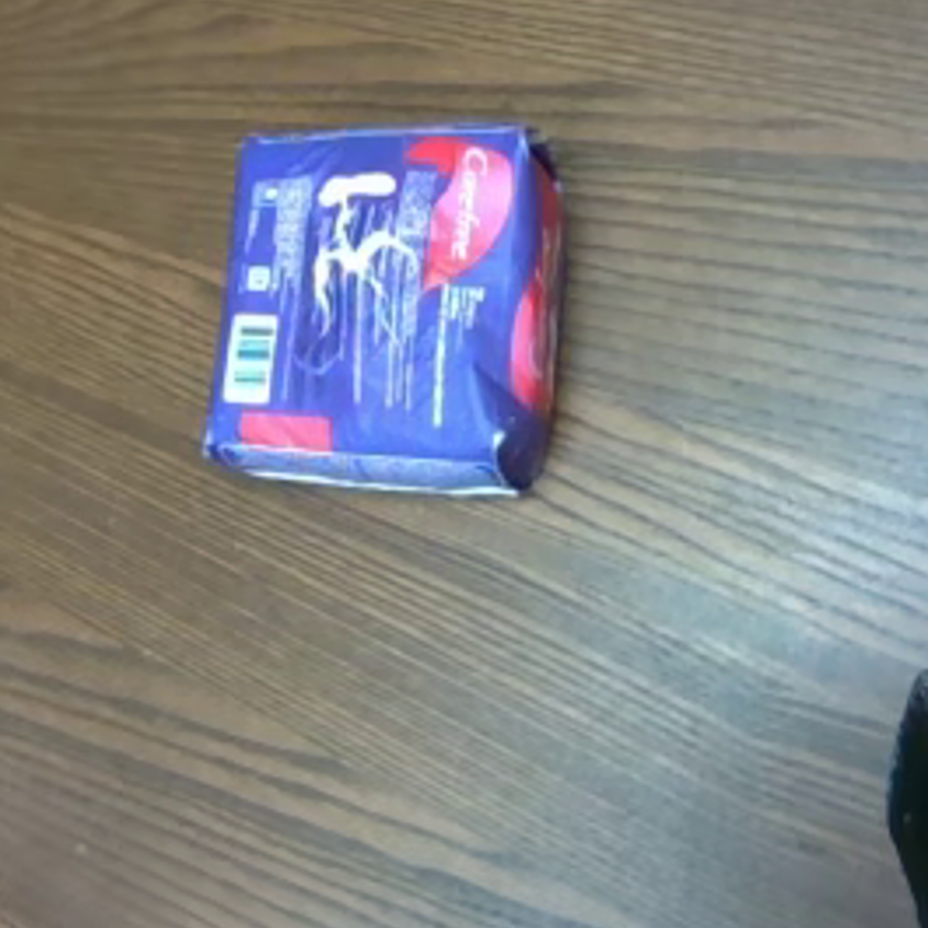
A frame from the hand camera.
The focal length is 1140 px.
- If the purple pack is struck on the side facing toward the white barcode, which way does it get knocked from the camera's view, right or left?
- Right
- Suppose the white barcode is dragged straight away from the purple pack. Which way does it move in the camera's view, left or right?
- Left
